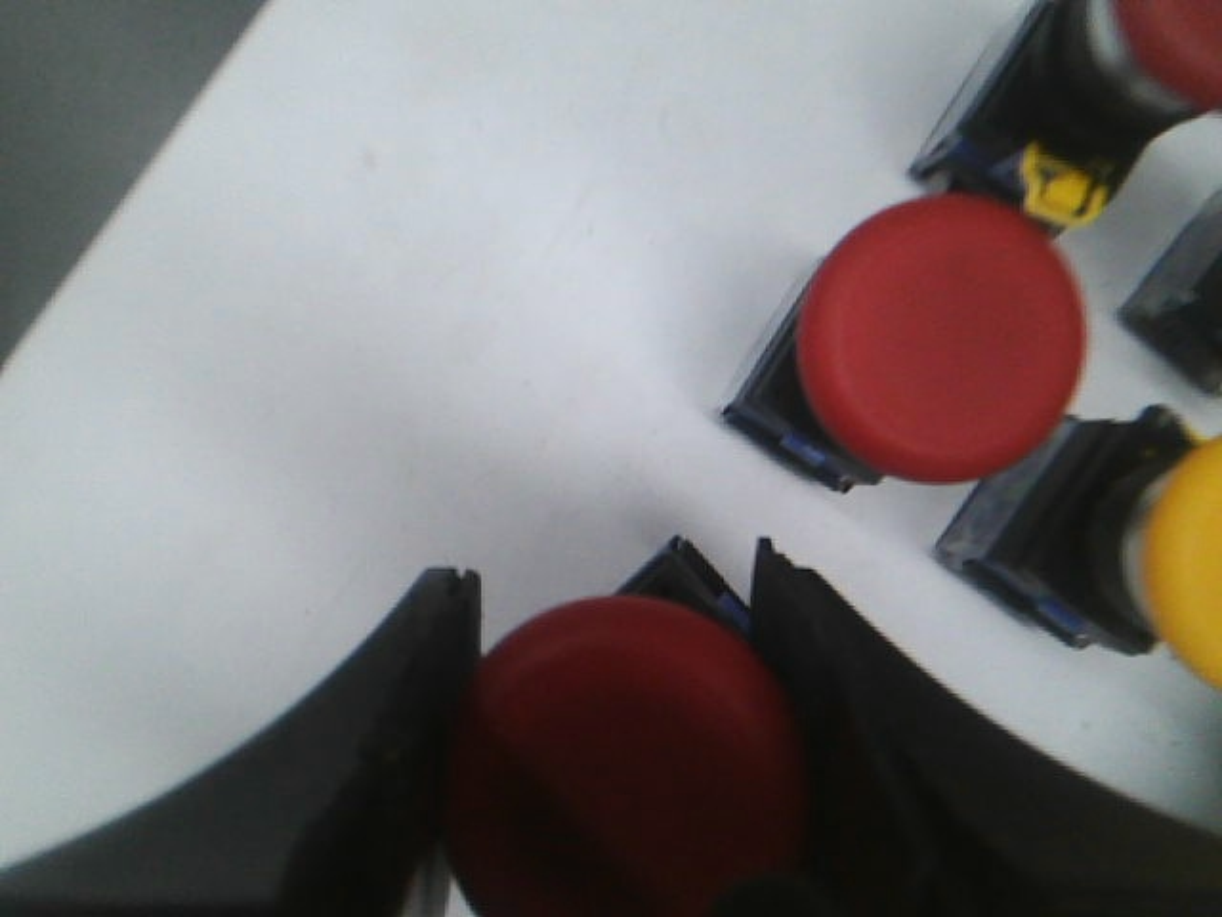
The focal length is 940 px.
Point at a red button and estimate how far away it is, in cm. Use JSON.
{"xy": [1173, 37], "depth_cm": 12.6}
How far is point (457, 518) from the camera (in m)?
0.20
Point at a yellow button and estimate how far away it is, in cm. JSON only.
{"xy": [1180, 558], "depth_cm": 12.6}
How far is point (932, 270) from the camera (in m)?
0.12
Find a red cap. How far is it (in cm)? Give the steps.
Pixel: (940, 325)
Edges: (797, 339), (1083, 339)
Apparent span = 1083 - 797 = 286 px
Actual span ≈ 3.8 cm
Depth = focal length · actual span / apparent span = 940 · 3.8 / 286 = 12.5 cm
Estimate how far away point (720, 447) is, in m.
0.20
